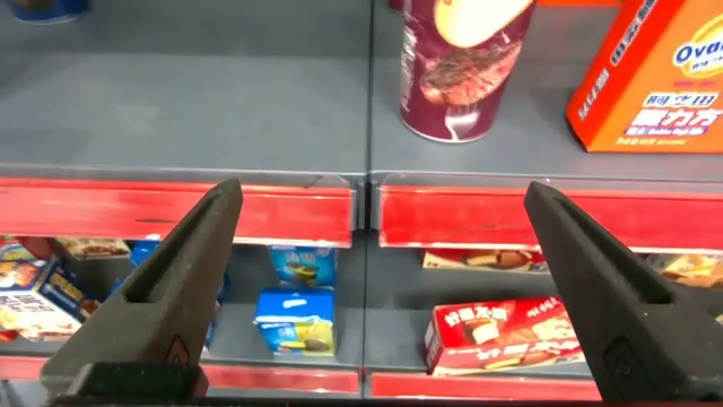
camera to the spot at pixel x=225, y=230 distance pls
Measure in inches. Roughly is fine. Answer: 4
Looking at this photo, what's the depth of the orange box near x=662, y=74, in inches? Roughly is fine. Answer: 8
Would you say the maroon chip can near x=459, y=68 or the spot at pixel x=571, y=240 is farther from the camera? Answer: maroon chip can near x=459, y=68
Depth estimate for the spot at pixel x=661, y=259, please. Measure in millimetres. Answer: 592
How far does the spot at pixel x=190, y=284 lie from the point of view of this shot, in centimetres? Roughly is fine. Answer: 8
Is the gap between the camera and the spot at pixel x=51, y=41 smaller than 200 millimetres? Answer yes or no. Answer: no
